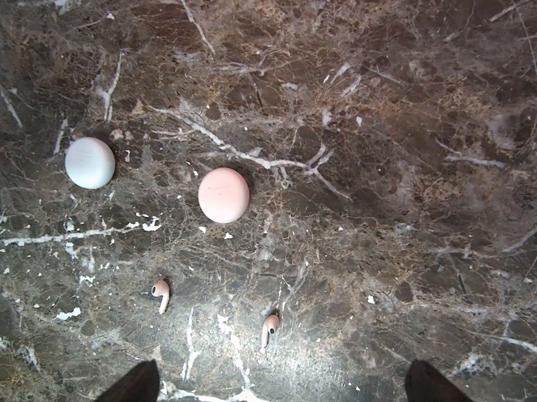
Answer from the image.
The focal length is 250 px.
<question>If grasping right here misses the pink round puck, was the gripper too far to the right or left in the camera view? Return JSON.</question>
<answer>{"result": "right"}</answer>
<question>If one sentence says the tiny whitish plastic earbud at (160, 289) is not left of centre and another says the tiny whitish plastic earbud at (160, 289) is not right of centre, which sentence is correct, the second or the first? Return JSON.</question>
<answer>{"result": "the second"}</answer>
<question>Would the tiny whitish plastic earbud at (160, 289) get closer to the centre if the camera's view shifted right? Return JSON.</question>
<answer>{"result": "no"}</answer>
